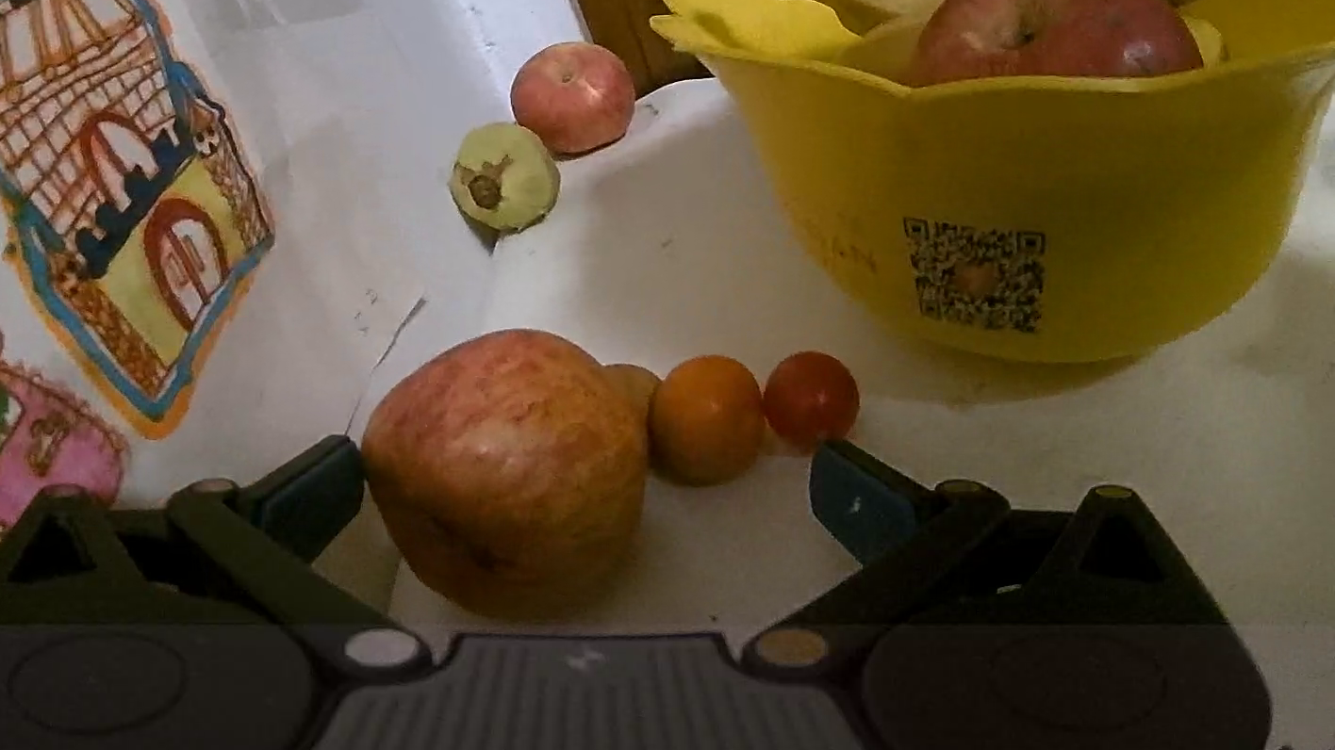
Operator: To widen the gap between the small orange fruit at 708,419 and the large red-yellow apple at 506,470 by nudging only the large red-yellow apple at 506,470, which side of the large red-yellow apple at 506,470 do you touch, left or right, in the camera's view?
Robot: right
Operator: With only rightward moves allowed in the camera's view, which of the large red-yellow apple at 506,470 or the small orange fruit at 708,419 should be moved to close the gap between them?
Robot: the large red-yellow apple
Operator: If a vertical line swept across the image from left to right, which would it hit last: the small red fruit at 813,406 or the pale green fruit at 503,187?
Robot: the small red fruit
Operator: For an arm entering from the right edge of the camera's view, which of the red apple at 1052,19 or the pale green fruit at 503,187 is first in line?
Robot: the red apple
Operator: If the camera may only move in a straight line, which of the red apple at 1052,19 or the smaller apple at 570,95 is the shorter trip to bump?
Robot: the red apple
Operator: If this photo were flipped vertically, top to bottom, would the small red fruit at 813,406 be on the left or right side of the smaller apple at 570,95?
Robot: right
